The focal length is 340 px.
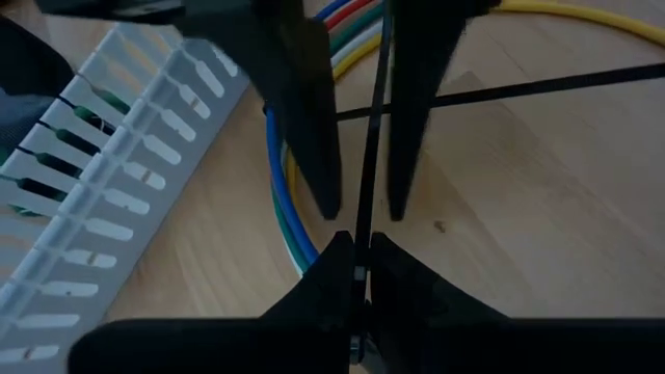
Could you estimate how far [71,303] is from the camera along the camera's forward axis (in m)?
0.14

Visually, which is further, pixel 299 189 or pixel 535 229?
pixel 299 189

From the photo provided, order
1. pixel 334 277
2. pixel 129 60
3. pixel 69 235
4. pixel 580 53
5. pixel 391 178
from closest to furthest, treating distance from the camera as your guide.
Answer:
pixel 334 277 → pixel 391 178 → pixel 69 235 → pixel 580 53 → pixel 129 60

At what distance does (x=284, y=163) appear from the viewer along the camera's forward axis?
16.5 cm

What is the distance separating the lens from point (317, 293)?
0.07m

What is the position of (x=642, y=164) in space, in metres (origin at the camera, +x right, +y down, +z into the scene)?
(0.124, -0.010, 0.134)

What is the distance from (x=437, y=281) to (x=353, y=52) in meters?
0.15

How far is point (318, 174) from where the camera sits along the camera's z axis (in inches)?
4.23

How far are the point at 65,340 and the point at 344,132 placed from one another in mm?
159

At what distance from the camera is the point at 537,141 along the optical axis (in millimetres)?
147

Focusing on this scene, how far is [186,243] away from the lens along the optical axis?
0.548 feet

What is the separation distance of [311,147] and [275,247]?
0.07 metres

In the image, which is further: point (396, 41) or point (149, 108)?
point (149, 108)

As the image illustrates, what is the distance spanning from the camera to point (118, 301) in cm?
16.4

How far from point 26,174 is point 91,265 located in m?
0.06

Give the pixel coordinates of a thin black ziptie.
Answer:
[366,170]

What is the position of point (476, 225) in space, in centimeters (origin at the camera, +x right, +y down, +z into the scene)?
(5.9, 1.5, 14.0)

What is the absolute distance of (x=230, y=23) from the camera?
87 millimetres
